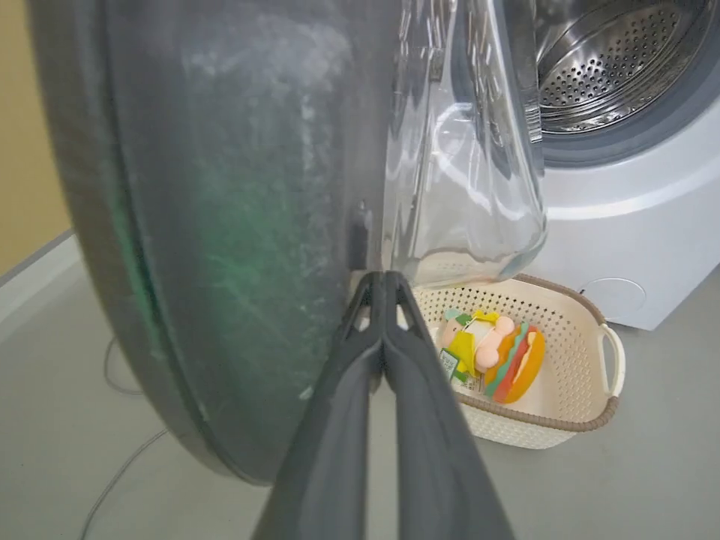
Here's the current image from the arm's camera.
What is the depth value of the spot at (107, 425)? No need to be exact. Somewhere near 579 millimetres.
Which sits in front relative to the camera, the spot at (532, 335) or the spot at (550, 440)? Closer: the spot at (550, 440)
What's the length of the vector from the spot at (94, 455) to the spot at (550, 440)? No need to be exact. Around 634 millimetres.
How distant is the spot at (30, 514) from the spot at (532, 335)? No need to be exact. Around 735 millimetres.
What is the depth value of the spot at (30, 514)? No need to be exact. The camera is 494 millimetres from the spot at (30, 514).
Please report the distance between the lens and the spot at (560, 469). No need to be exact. About 514 millimetres from the camera.
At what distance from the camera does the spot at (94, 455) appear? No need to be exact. The camera is 548 millimetres from the spot at (94, 455).
